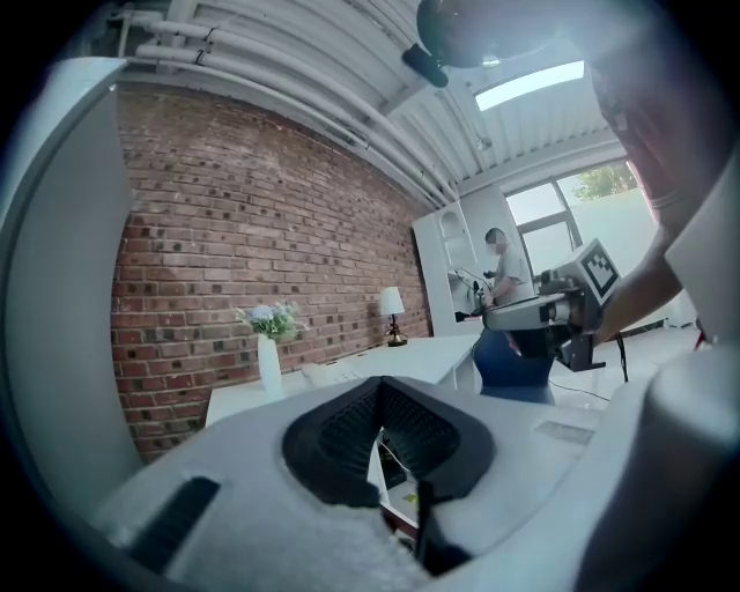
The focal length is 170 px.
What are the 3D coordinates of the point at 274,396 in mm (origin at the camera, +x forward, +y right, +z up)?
(491, -337, -347)

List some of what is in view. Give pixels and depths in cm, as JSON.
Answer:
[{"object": "small lamp", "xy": [393, 310], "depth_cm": 108.1}, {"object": "brick wall", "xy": [231, 231], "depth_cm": 65.0}]

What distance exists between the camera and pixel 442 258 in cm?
164.3

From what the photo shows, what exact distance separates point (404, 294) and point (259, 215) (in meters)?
1.245

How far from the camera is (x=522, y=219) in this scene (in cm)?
227.3

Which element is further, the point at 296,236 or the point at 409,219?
the point at 409,219

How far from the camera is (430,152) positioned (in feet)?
6.196

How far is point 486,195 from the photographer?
2358 millimetres

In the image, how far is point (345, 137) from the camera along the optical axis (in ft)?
4.240

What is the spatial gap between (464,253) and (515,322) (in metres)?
1.529

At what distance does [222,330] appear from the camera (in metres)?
0.572

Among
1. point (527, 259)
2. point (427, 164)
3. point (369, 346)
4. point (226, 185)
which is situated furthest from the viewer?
point (527, 259)

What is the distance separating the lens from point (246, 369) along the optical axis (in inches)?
23.96

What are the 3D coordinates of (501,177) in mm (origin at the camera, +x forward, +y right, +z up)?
(2089, 1985, 1822)

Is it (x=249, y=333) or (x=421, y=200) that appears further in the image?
(x=421, y=200)

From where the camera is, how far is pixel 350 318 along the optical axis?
3.537 ft

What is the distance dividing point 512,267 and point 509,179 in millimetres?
1812

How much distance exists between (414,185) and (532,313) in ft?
7.856
